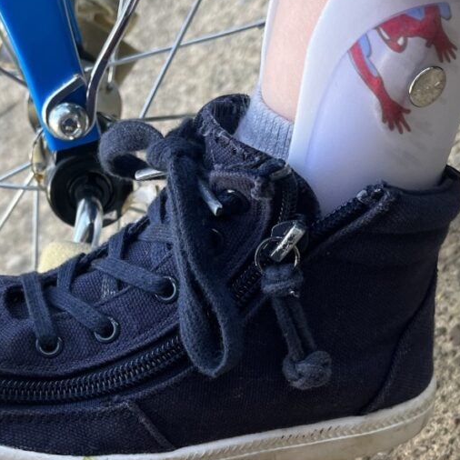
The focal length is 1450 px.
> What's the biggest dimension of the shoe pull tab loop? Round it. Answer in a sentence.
The longest visible dimension of the shoe pull tab loop is 5cm.
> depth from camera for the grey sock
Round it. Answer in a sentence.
The camera is separated from the grey sock by 47cm.
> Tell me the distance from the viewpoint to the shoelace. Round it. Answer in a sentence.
The shoelace is at a depth of 45cm.
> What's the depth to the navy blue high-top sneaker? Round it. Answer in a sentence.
From the lens, the navy blue high-top sneaker is about 46cm away.
